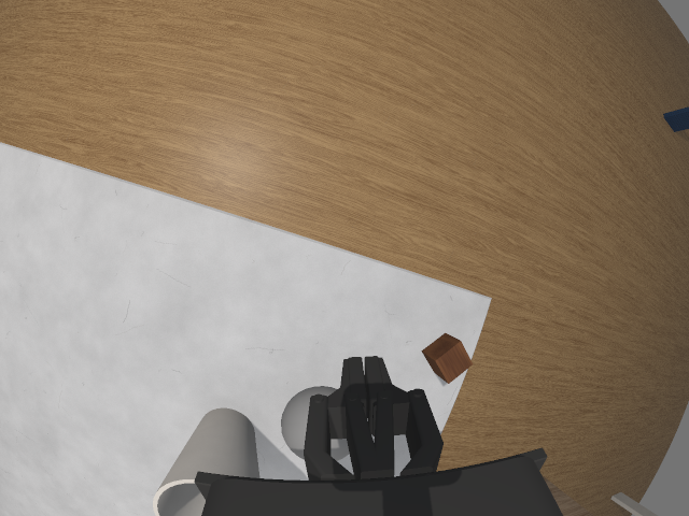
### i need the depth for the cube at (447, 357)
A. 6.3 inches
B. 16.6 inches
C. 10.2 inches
C

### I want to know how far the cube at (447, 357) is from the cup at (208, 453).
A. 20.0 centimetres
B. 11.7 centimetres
A

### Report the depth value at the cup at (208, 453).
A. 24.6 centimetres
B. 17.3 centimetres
B

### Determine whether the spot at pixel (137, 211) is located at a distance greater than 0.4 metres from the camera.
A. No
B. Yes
A

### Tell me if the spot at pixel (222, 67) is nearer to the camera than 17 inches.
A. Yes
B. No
B

